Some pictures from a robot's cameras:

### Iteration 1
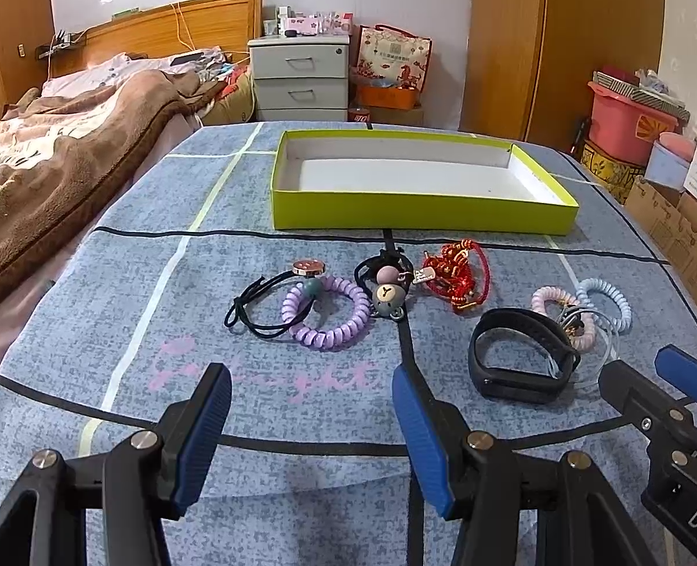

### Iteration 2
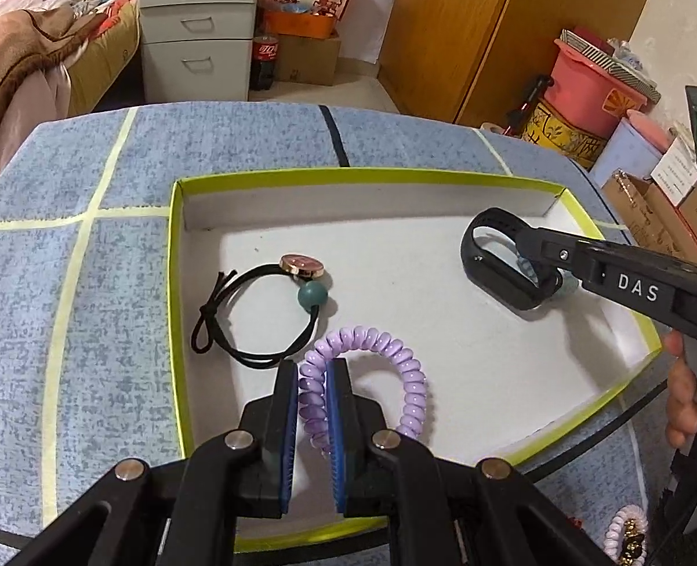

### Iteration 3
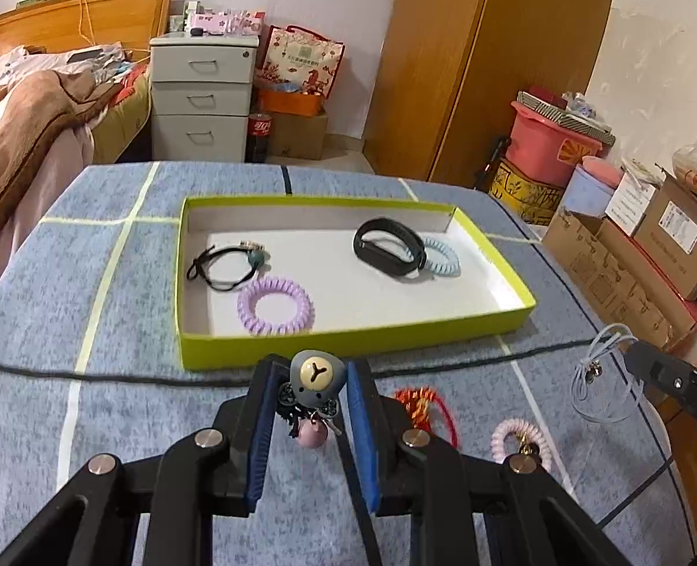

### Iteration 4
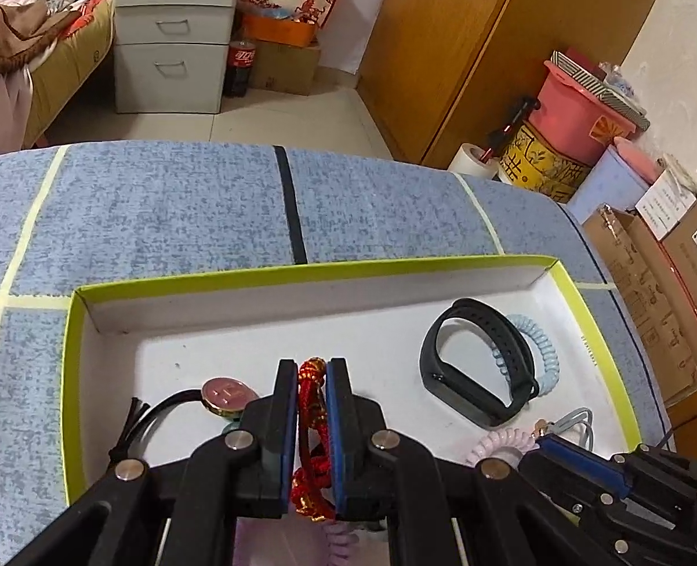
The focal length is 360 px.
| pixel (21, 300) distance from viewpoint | 5 in |
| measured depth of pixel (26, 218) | 5 in |
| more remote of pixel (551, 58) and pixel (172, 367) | pixel (551, 58) |
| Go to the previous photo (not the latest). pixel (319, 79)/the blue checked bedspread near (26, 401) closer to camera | the blue checked bedspread near (26, 401) |
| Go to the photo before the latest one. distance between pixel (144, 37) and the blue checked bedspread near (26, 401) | 66 in |
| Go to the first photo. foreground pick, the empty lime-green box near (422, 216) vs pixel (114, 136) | the empty lime-green box near (422, 216) |
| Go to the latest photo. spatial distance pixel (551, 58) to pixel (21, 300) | 46 in |
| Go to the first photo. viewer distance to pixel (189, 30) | 53 in |
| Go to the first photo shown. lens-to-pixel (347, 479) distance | 5 in |
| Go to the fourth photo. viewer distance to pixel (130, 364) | 5 in |
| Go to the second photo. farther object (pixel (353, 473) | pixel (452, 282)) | pixel (452, 282) |
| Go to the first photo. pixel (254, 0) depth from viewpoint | 50 in |
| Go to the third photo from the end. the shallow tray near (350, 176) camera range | 7 in |
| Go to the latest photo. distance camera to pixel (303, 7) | 42 in |
